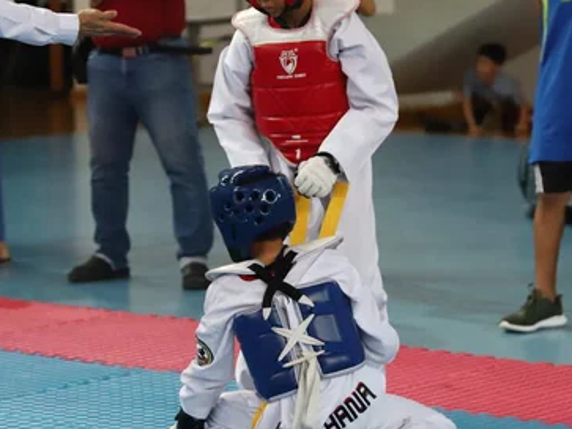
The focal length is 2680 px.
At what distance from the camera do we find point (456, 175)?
719 inches

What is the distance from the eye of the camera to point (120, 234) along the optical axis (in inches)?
486

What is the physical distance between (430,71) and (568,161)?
14406 millimetres

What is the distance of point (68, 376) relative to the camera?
8.96m

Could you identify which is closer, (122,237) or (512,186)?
(122,237)

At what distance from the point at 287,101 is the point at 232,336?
3.53 feet

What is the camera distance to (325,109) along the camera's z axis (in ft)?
25.9

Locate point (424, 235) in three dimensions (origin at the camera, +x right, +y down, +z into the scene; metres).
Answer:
(0.74, 0.11, 14.40)

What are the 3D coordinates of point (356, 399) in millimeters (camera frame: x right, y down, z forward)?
(183, 479, 6943)

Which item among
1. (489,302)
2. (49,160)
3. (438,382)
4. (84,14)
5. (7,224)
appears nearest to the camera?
(84,14)

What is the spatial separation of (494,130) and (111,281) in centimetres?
1121

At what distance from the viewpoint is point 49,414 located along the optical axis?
26.5 feet

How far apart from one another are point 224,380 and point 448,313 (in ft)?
13.1

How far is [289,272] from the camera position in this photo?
22.9ft

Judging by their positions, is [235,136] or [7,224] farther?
[7,224]

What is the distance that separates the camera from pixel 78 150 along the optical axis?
68.4 feet

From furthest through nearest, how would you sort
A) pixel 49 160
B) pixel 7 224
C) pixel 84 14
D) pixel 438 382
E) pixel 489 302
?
1. pixel 49 160
2. pixel 7 224
3. pixel 489 302
4. pixel 438 382
5. pixel 84 14

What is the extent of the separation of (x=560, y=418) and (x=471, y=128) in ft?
48.3

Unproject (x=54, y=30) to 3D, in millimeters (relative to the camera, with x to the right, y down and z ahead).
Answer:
(-617, -489, 7157)

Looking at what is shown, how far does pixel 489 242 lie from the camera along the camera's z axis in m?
14.0

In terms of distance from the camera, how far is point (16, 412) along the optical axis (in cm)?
810

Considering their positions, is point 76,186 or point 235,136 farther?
point 76,186

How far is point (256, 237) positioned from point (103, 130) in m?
5.29
